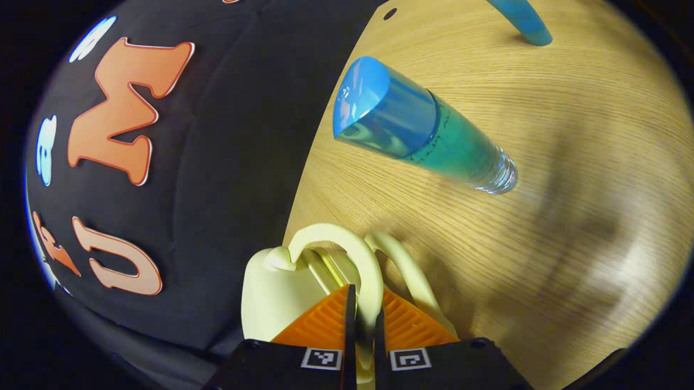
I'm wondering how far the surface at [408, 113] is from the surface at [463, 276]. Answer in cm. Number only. 17.8
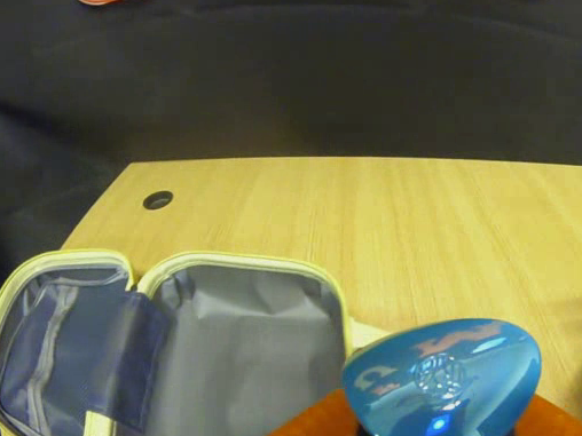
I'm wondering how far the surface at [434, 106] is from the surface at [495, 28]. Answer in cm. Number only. 18.8
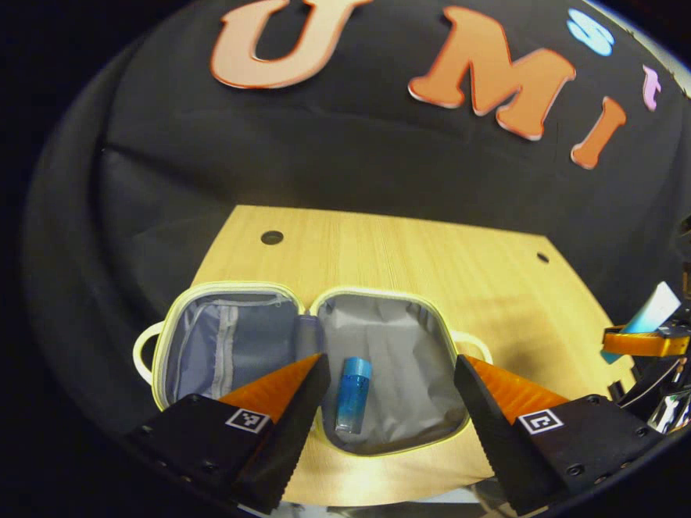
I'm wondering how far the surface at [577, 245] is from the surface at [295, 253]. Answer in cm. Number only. 115.2
